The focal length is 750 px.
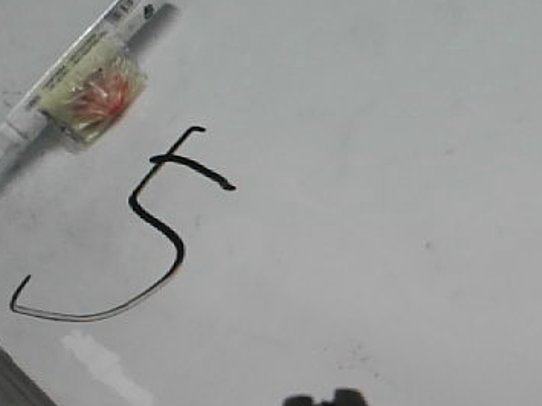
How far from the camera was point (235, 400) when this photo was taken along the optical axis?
0.287 m

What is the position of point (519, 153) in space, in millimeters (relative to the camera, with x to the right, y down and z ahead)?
(99, -20, 293)

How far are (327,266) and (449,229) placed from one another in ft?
0.166

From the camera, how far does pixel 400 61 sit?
1.086 ft

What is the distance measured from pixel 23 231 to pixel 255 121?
118mm

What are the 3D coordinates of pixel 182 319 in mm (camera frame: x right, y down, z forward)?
(-36, 48, 309)

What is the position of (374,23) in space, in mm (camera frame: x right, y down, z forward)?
(48, -82, 345)

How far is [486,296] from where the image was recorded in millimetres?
271

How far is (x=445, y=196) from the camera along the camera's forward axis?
29.5 cm

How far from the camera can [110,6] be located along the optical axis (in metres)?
0.380

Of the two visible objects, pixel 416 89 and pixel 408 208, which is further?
pixel 416 89

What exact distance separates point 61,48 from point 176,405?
0.204 metres

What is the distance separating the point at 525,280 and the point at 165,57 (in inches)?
8.15

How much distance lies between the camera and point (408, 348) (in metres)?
0.273

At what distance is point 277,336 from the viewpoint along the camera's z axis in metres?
0.293

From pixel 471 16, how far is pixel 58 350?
0.229m

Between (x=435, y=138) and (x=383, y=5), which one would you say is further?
(x=383, y=5)

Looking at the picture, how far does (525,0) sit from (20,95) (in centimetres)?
24.9

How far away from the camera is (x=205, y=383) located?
294 millimetres

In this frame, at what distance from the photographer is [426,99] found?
31.8 centimetres

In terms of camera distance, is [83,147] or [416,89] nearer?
[416,89]

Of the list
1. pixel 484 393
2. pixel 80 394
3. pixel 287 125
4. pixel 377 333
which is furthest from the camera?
pixel 287 125

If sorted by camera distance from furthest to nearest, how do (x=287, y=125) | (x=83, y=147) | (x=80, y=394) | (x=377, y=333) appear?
1. (x=83, y=147)
2. (x=287, y=125)
3. (x=80, y=394)
4. (x=377, y=333)
